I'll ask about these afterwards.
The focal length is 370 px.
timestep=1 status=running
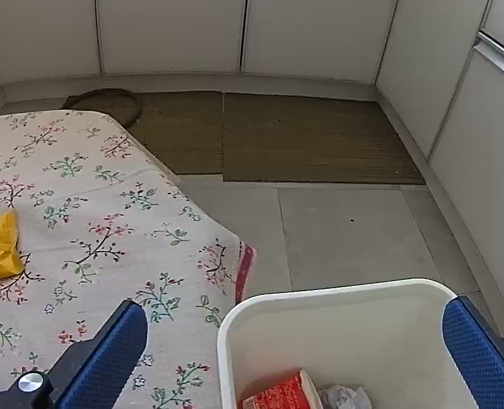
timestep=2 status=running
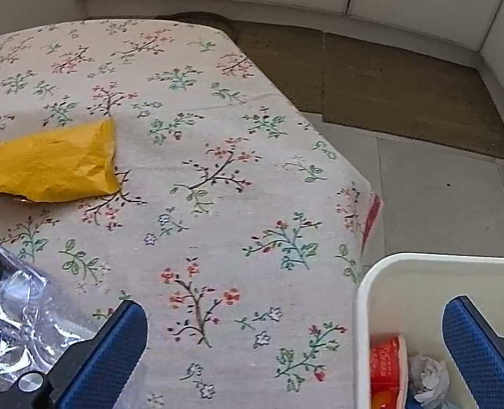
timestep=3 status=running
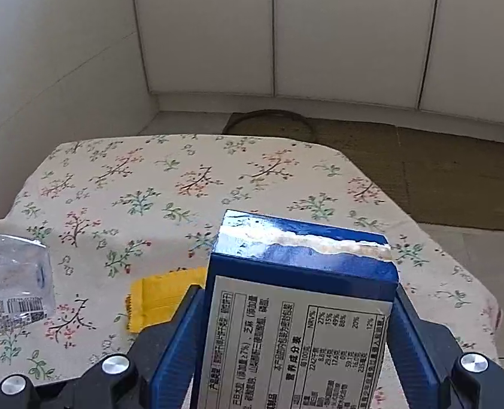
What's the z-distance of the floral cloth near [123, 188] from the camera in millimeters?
428

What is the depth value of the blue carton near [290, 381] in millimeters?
96

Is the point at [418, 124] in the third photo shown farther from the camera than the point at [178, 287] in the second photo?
Yes

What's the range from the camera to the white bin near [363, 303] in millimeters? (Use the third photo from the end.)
308

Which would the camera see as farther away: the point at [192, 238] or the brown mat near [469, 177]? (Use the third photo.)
brown mat near [469, 177]

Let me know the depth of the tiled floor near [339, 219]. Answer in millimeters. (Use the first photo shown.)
730

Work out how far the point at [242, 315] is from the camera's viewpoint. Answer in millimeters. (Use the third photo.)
102

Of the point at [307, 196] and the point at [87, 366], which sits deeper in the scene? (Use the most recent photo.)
point at [307, 196]

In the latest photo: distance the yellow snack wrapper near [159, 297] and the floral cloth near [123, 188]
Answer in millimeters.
185

